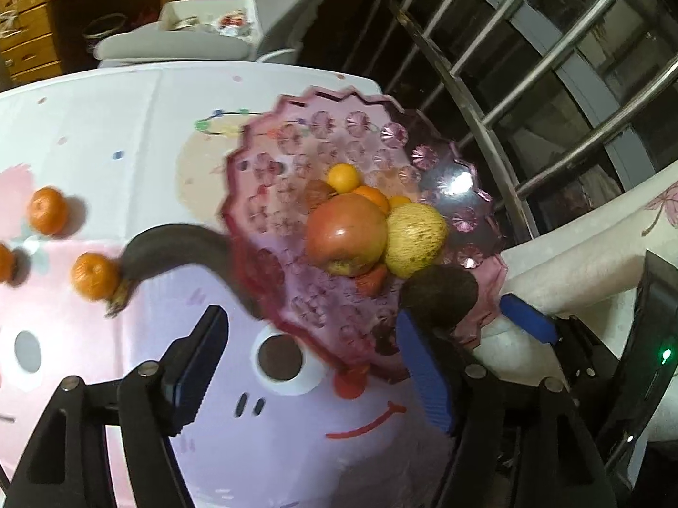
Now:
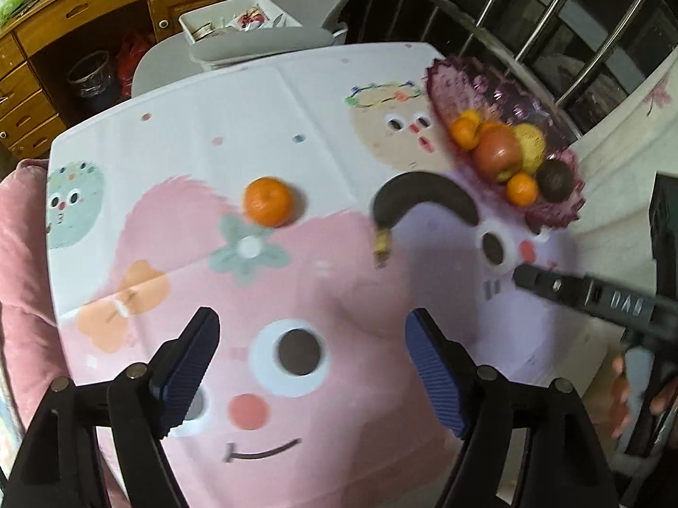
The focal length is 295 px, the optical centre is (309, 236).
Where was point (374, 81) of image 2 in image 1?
[247, 107]
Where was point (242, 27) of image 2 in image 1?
[220, 29]
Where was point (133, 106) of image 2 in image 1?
[42, 87]
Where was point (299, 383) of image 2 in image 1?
[21, 377]
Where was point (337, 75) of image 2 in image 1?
[212, 92]
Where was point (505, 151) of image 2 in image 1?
[346, 234]
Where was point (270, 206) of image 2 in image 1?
[38, 215]
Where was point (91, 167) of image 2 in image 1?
out of view
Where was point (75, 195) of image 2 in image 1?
out of view
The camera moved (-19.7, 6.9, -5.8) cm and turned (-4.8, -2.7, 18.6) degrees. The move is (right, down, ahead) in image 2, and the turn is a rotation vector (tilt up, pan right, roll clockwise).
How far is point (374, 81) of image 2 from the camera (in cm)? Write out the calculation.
Match in image 1: (247, 107)
Lens distortion: too large to triangulate
Estimated depth ~ 36.9 cm
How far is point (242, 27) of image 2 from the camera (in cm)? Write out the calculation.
Match in image 1: (220, 29)
Lens distortion: too large to triangulate
Estimated depth ~ 63.2 cm
